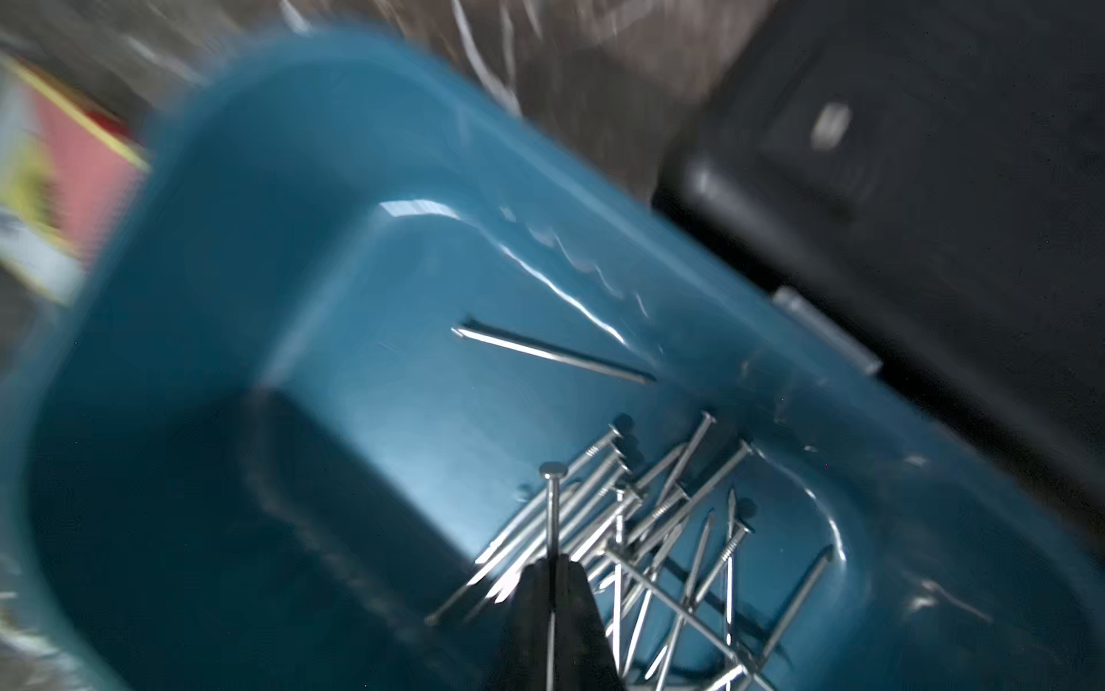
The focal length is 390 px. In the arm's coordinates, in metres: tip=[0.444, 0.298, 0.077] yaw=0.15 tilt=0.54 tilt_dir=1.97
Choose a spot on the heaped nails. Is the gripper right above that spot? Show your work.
Heaped nails: at (645, 527)
Going straight down, the gripper lands at: (568, 509)
Gap right in the image ≈ 0.027 m
Gap up in the image ≈ -0.005 m
Image right, in the arm's axes = (cos(yaw), sin(yaw)) = (cos(0.15), sin(0.15)) = (0.989, 0.149)
Image up, in the arm's axes = (-sin(yaw), cos(yaw)) = (-0.149, 0.989)
Move = gap right * image right + gap up * image up = 0.027 * (0.989, 0.149) + (-0.005) * (-0.149, 0.989) = (0.027, -0.001) m
Target = tip + move = (0.444, 0.298) + (0.027, -0.001) = (0.471, 0.297) m
Distance to move = sqrt(0.027^2 + (-0.001)^2) = 0.027 m
Lined up (within 0.02 m)? 0.027 >= 0.02, so no
